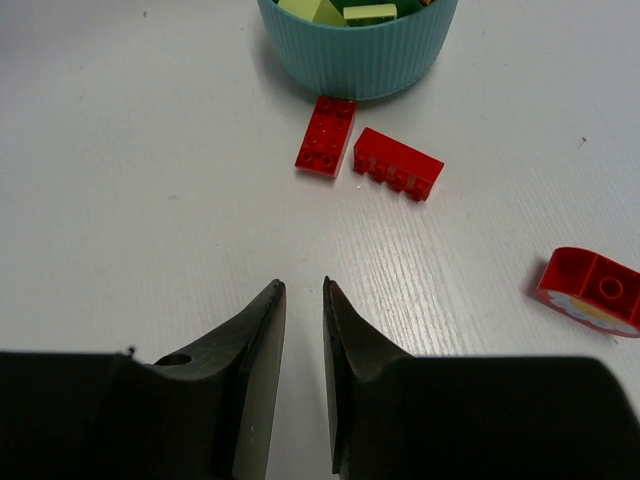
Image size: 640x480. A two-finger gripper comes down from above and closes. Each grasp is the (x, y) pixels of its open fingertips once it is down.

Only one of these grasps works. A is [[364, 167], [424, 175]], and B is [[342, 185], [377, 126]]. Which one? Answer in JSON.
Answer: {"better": "B", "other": "too_narrow"}

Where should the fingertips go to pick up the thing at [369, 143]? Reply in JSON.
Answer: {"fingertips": [[383, 211], [409, 137]]}

